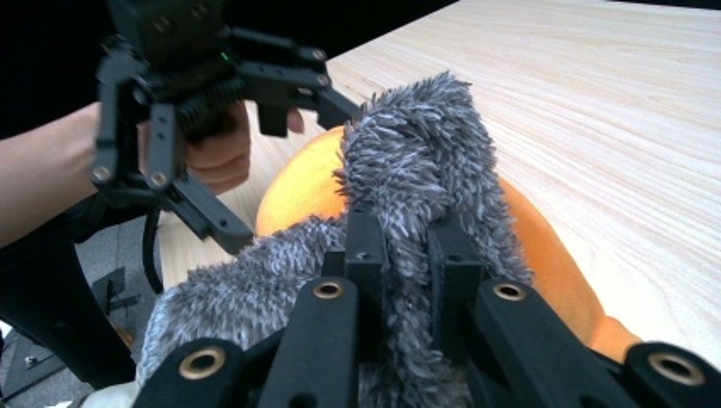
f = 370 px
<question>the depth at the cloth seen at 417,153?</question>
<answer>92 millimetres</answer>
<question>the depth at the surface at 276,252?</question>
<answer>94 millimetres</answer>
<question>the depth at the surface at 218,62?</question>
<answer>198 millimetres</answer>
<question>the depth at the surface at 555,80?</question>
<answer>366 millimetres</answer>
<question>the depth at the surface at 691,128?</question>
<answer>271 millimetres</answer>
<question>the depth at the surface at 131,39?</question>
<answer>178 millimetres</answer>
